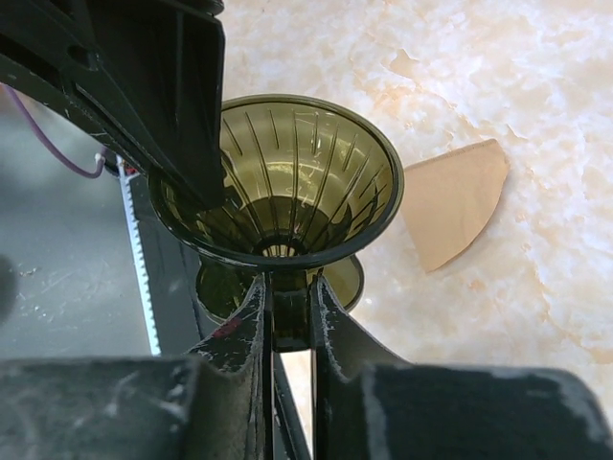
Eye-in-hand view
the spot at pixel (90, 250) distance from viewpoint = 49.2 centimeters.
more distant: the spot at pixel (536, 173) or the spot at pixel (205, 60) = The spot at pixel (536, 173).
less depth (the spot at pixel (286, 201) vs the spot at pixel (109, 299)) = The spot at pixel (286, 201).
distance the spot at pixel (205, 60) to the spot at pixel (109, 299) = 39.9 centimeters.
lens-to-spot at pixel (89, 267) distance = 48.6 centimeters.
